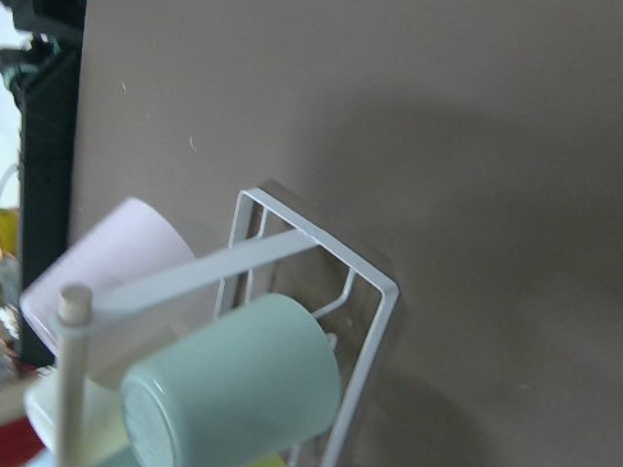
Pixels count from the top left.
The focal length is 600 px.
What distance separates the surface at (375,164) from the camera?
1. 49.8 centimetres 2. 17.1 centimetres 3. 24.5 centimetres 4. 34.9 centimetres
4. 34.9 centimetres
I want to know how far the surface at (198,136) is from the camera.
1. 46.7 centimetres 2. 158.7 centimetres 3. 86.1 centimetres
1. 46.7 centimetres
How far do you reckon the surface at (622,380) is from the surface at (375,164)?
1. 17.5 centimetres 2. 12.2 centimetres
1. 17.5 centimetres
